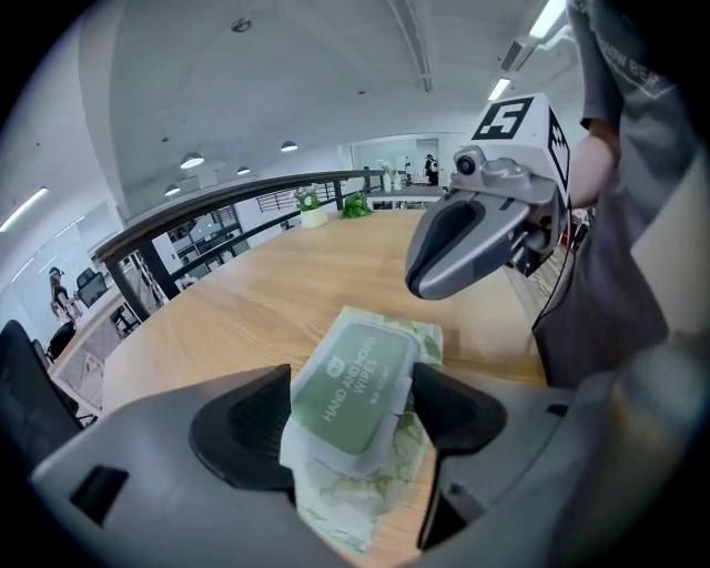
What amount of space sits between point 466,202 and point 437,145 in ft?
19.32

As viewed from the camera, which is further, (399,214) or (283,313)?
(399,214)

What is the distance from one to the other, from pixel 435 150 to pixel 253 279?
587.5 cm

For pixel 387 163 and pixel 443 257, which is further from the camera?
pixel 387 163

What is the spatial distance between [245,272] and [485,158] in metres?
0.53

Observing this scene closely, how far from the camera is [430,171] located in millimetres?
4201

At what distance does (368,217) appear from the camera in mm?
738

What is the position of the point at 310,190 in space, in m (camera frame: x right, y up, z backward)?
(-0.191, 0.406, -0.661)

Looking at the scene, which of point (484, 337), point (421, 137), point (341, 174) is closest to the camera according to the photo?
point (484, 337)

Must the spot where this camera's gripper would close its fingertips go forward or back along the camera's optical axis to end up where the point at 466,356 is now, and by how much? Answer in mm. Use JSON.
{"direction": "forward", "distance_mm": 51}

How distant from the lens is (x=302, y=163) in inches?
183.13

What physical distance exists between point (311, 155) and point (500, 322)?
614.9 cm

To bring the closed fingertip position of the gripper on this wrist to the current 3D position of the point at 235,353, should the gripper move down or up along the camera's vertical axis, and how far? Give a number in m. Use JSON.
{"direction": "down", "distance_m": 0.047}

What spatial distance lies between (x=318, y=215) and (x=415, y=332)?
0.70 m

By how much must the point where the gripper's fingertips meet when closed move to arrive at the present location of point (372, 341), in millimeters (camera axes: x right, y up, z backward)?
(6, 9, -16)

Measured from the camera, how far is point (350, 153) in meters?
4.43

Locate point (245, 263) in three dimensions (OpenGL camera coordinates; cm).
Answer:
(-34.4, 6.5, -47.7)

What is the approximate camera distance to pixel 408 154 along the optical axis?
13.544ft

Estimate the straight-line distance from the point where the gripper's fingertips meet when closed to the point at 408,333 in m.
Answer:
0.04

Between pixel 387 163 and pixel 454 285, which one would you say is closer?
pixel 454 285

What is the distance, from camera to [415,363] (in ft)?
0.32

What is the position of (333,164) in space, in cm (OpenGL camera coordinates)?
(-65.2, 374.4, -460.5)

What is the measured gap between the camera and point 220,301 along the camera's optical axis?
12.50 inches

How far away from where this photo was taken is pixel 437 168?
161.81 inches

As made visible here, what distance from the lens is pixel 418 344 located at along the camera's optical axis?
11.9cm

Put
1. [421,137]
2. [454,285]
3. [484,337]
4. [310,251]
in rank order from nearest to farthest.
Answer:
[454,285]
[484,337]
[310,251]
[421,137]

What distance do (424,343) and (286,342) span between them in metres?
0.18
